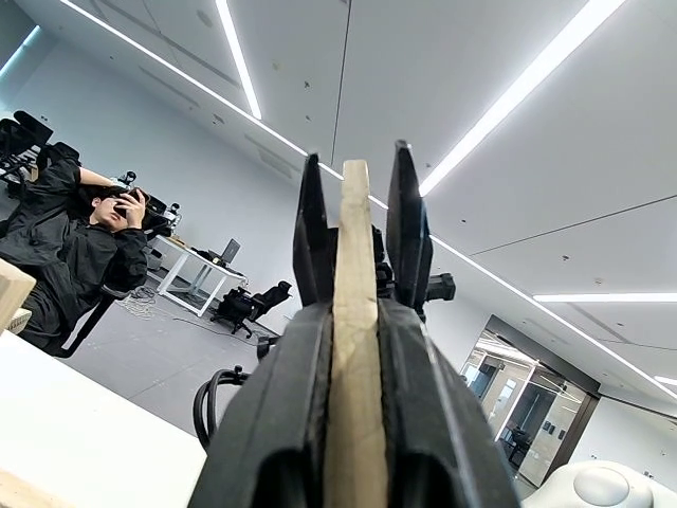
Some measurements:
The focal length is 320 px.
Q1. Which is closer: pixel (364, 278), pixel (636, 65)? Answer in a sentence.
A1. Pixel (364, 278) is closer.

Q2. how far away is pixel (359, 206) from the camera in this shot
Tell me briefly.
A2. About 0.121 m.

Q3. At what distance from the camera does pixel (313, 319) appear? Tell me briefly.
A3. About 0.081 m.

